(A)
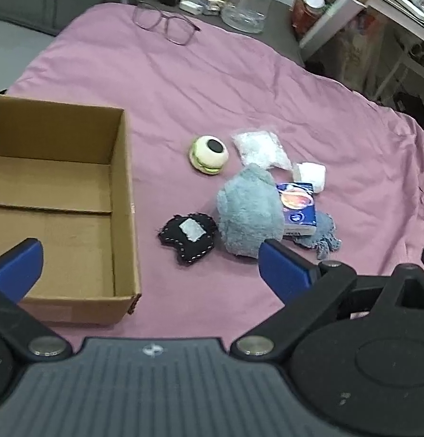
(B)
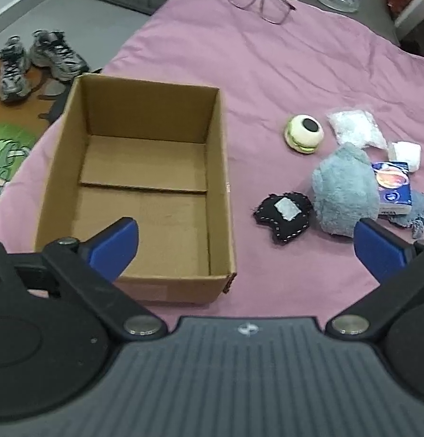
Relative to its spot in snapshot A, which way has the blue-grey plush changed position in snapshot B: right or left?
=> Right.
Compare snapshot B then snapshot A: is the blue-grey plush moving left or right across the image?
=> Left.
